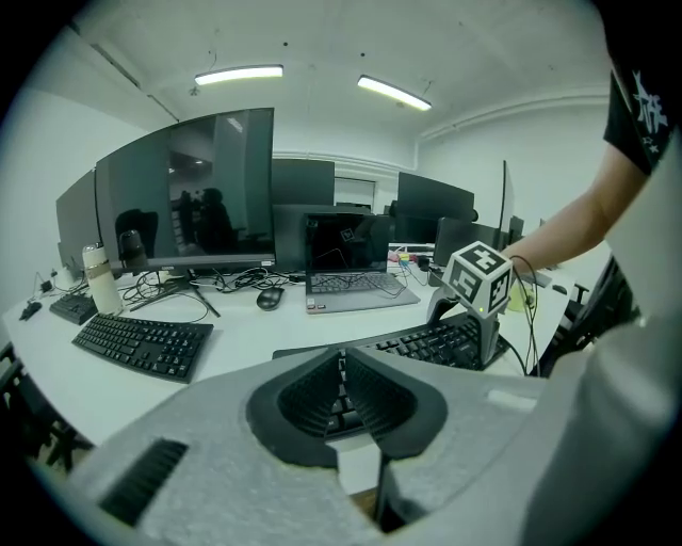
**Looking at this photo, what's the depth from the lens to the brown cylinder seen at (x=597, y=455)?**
The camera can't see the brown cylinder from here.

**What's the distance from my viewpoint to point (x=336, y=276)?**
55.6 centimetres.

